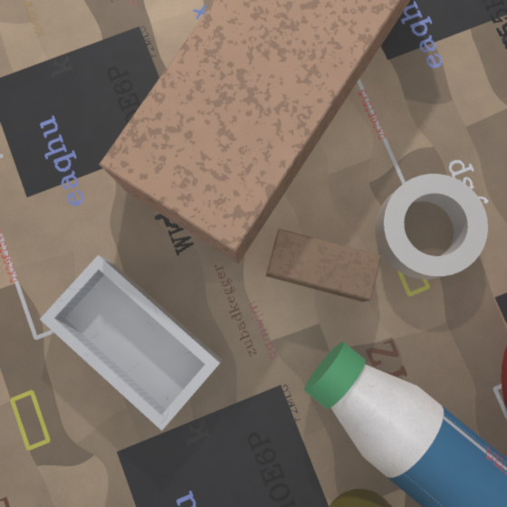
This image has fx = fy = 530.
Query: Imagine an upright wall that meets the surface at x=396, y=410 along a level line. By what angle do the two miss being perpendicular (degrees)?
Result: 23°
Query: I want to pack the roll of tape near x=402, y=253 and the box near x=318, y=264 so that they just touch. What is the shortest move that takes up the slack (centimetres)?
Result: 0.6 centimeters
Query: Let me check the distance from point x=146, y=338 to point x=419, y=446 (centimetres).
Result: 14.0 centimeters
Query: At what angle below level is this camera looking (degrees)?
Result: 83°
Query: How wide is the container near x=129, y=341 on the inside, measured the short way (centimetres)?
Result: 3.2 centimeters
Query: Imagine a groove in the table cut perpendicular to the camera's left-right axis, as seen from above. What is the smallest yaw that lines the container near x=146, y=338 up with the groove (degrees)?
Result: 50°
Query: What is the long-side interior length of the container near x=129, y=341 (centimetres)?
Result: 7.0 centimeters
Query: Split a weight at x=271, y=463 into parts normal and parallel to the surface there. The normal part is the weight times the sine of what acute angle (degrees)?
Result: 90°
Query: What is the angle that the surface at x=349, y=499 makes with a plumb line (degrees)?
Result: 0°
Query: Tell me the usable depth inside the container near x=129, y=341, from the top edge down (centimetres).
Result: 1.5 centimeters
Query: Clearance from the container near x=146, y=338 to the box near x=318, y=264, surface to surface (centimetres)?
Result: 4.8 centimeters
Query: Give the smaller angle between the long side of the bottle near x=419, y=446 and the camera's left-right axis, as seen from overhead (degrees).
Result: 39°
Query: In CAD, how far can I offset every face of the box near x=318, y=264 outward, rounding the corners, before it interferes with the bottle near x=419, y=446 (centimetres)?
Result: 2.3 centimeters
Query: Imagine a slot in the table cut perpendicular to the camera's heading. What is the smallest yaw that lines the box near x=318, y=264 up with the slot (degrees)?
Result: 15°
